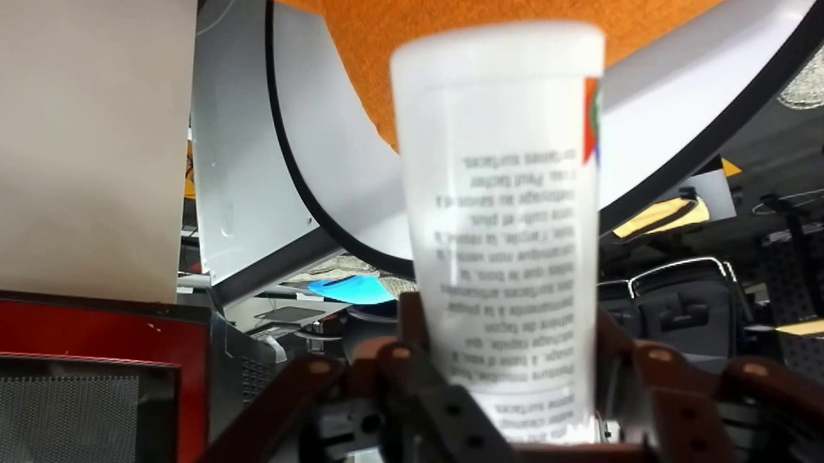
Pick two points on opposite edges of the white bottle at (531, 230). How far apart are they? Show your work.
Actual size ≈ 4.5 cm
Edge pixels: (411, 228), (598, 232)
Size in pixels = √((598 - 411)² + (232 - 228)²) = 187 px
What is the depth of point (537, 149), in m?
0.115
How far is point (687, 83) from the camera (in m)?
0.564
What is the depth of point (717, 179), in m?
2.100
